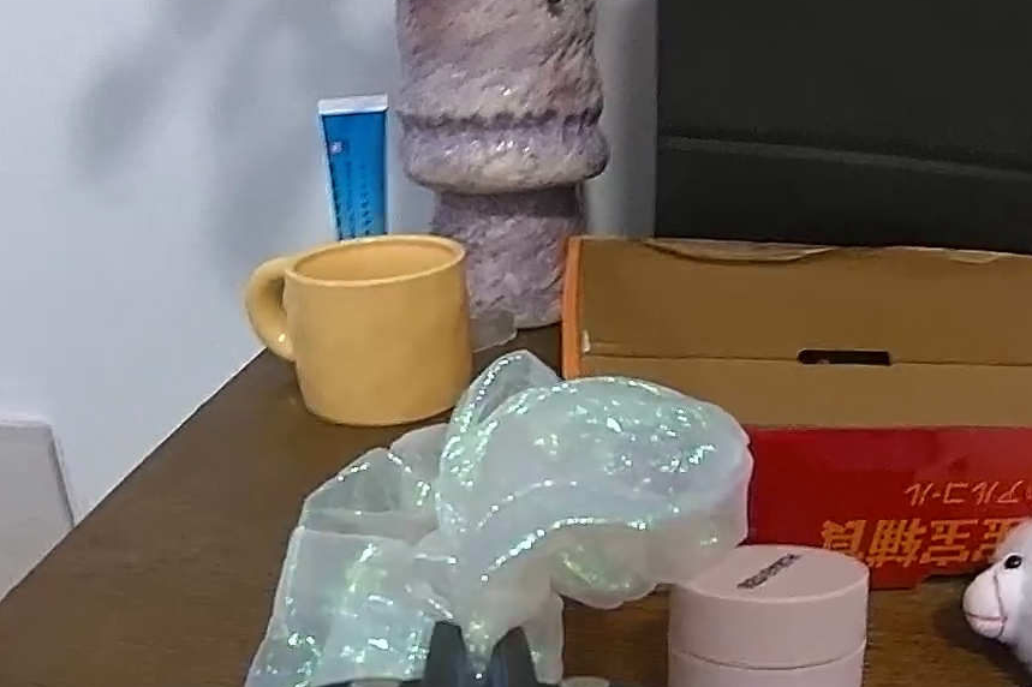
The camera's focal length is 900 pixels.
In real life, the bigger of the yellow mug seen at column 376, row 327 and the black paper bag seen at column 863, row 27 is the black paper bag.
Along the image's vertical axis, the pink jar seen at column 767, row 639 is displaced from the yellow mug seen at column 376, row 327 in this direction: down.
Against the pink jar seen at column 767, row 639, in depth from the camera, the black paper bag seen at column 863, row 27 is farther.
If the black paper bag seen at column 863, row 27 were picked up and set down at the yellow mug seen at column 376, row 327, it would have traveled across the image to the left.
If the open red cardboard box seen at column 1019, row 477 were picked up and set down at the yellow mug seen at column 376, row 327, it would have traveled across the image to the left.
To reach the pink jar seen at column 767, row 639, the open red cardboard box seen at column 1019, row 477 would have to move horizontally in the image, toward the left.
